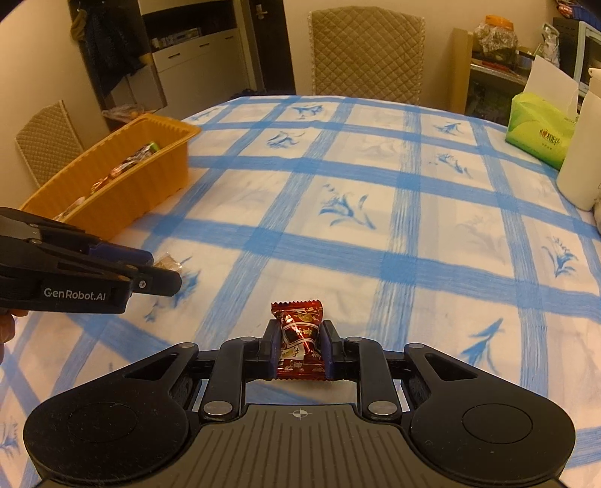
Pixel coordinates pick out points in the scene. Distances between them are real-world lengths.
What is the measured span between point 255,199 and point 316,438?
0.241m

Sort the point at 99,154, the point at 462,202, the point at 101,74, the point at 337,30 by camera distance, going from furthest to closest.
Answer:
the point at 101,74 → the point at 337,30 → the point at 99,154 → the point at 462,202

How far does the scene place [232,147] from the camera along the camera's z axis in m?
0.350

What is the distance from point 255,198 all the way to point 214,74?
103.36 inches

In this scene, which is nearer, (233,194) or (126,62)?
(233,194)

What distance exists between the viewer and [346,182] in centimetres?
26.8

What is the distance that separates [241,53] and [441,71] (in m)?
2.356

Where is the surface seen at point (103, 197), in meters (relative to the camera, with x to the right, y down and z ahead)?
(-0.188, -0.060, 0.216)

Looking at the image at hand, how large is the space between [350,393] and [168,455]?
0.121m

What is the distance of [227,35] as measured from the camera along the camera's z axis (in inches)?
80.12

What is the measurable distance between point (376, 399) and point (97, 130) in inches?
95.08

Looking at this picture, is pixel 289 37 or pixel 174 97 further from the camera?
pixel 174 97

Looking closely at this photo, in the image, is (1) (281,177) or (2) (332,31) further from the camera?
(2) (332,31)

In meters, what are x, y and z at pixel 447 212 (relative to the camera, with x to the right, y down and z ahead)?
(0.134, -0.043, 0.227)

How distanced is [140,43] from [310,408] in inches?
96.16

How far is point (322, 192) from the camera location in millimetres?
261

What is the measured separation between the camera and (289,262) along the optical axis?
0.688 ft

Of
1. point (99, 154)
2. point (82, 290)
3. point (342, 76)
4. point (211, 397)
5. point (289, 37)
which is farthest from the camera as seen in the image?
point (289, 37)

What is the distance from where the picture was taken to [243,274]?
207 millimetres

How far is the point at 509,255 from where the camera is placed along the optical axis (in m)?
0.188

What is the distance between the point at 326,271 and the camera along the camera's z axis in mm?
201

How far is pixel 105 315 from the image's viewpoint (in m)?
0.195

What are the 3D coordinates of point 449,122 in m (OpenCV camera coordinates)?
(0.234, -0.216, 0.356)
